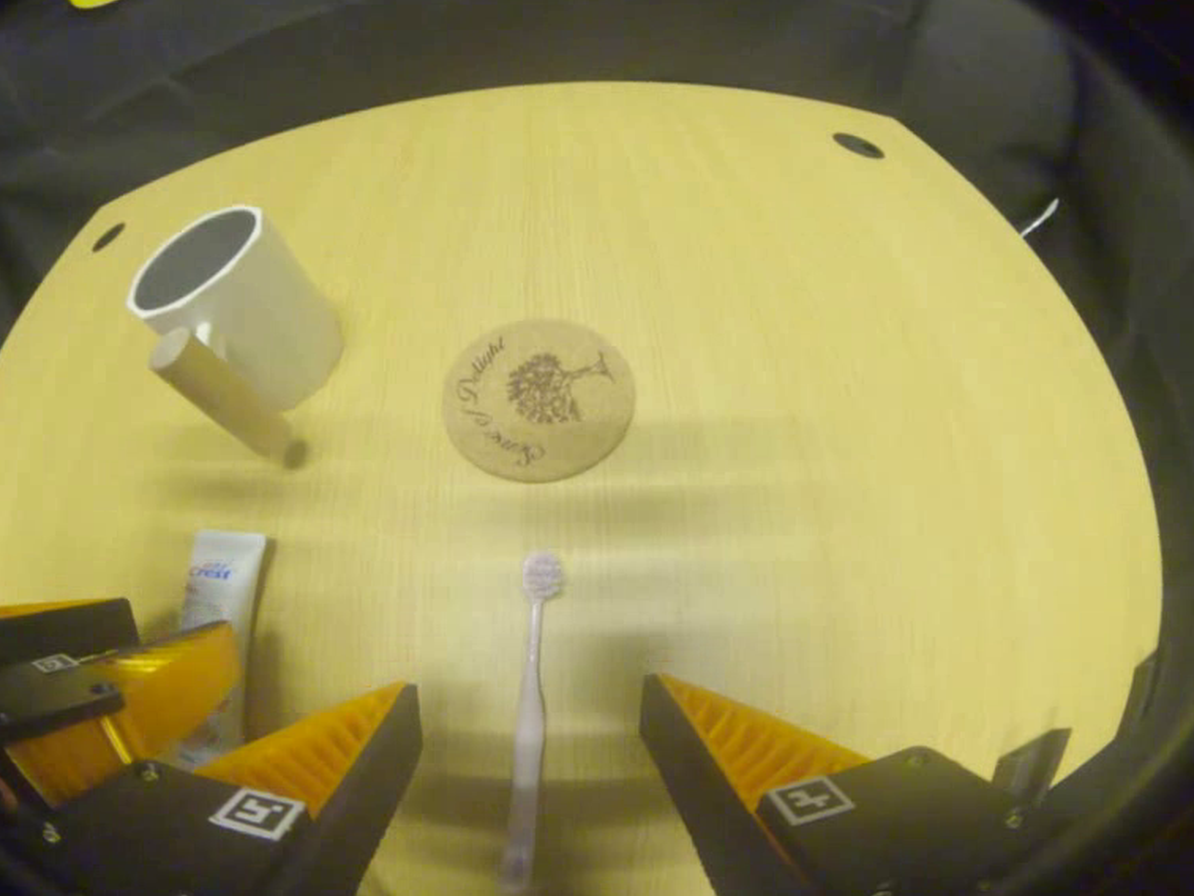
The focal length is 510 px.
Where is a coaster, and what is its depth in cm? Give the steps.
Location: (540, 381)
Endpoints: (443, 400), (634, 400)
Span in pixels = 634 - 443 = 191 px
Real span ≈ 9.1 cm
Distance from the camera = focal length × real span / span in pixels = 510 × 9.1 / 191 = 24.3 cm
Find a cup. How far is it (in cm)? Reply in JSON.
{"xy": [225, 286], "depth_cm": 17.0}
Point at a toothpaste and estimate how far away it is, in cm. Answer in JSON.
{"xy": [225, 571], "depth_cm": 20.3}
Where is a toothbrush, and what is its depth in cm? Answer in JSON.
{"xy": [540, 568], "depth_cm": 20.4}
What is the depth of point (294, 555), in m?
0.219
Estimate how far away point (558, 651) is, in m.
0.189
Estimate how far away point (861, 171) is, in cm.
29.6
